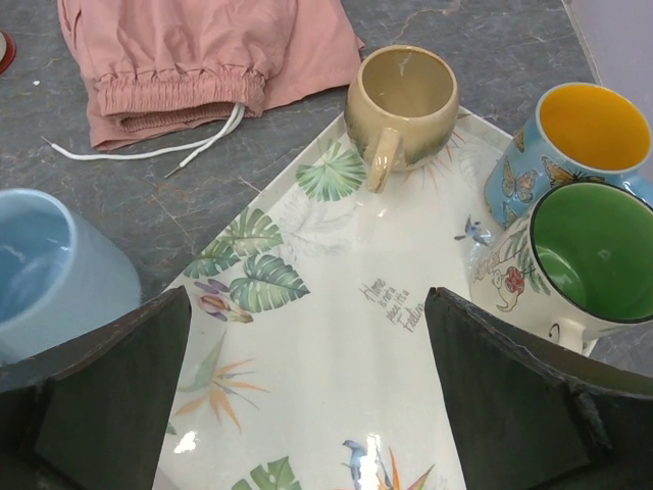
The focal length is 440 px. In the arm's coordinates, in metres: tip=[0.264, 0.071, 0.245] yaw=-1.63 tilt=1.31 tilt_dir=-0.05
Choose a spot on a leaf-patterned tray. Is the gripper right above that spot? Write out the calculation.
Leaf-patterned tray: pixel (308, 410)
Where the gripper would land: (315, 384)
Gap right in the picture ≈ -0.006 m
Gap up in the picture ≈ -0.020 m
Picture right, in the arm's axes = (cos(yaw), sin(yaw)) = (cos(-1.63), sin(-1.63)) = (-0.059, -0.998)
Picture up, in the arm's axes = (-sin(yaw), cos(yaw)) = (0.998, -0.059)
Move = gap right × picture right + gap up × picture up = -0.006 × (-0.059, -0.998) + (-0.020) × (0.998, -0.059) = (-0.020, 0.007) m
New position = tip + move = (0.264, 0.071) + (-0.020, 0.007) = (0.244, 0.078) m
Distance to move = √((-0.020)² + 0.007²) = 0.021 m
Lined up (within 0.02 m)? 0.021 ≥ 0.02, so no
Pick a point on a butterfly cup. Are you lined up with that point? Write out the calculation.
Butterfly cup: pixel (582, 142)
Where the gripper would land: (315, 384)
Gap right in the picture ≈ 0.222 m
Gap up in the picture ≈ 0.183 m
Picture right, in the arm's axes = (cos(yaw), sin(yaw)) = (cos(-1.63), sin(-1.63)) = (-0.059, -0.998)
Picture up, in the arm's axes = (-sin(yaw), cos(yaw)) = (0.998, -0.059)
Move = gap right × picture right + gap up × picture up = 0.222 × (-0.059, -0.998) + 0.183 × (0.998, -0.059) = (0.170, -0.232) m
New position = tip + move = (0.264, 0.071) + (0.170, -0.232) = (0.434, -0.161) m
Distance to move = √(0.170² + (-0.232)²) = 0.288 m
Lined up (within 0.02 m)? 0.288 ≥ 0.02, so no
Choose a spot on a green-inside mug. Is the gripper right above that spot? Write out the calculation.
Green-inside mug: pixel (579, 276)
Where the gripper would land: (315, 384)
Gap right in the picture ≈ 0.227 m
Gap up in the picture ≈ 0.088 m
Picture right, in the arm's axes = (cos(yaw), sin(yaw)) = (cos(-1.63), sin(-1.63)) = (-0.059, -0.998)
Picture up, in the arm's axes = (-sin(yaw), cos(yaw)) = (0.998, -0.059)
Move = gap right × picture right + gap up × picture up = 0.227 × (-0.059, -0.998) + 0.088 × (0.998, -0.059) = (0.074, -0.232) m
New position = tip + move = (0.264, 0.071) + (0.074, -0.232) = (0.338, -0.161) m
Distance to move = √(0.074² + (-0.232)²) = 0.244 m
Lined up (within 0.02 m)? 0.244 ≥ 0.02, so no
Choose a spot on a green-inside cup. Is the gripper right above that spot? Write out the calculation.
Green-inside cup: pixel (606, 247)
Where the gripper would land: (315, 384)
Gap right in the picture ≈ 0.225 m
Gap up in the picture ≈ 0.094 m
Picture right, in the arm's axes = (cos(yaw), sin(yaw)) = (cos(-1.63), sin(-1.63)) = (-0.059, -0.998)
Picture up, in the arm's axes = (-sin(yaw), cos(yaw)) = (0.998, -0.059)
Move = gap right × picture right + gap up × picture up = 0.225 × (-0.059, -0.998) + 0.094 × (0.998, -0.059) = (0.081, -0.230) m
New position = tip + move = (0.264, 0.071) + (0.081, -0.230) = (0.345, -0.159) m
Distance to move = √(0.081² + (-0.230)²) = 0.244 m
Lined up (within 0.02 m)? 0.244 ≥ 0.02, so no
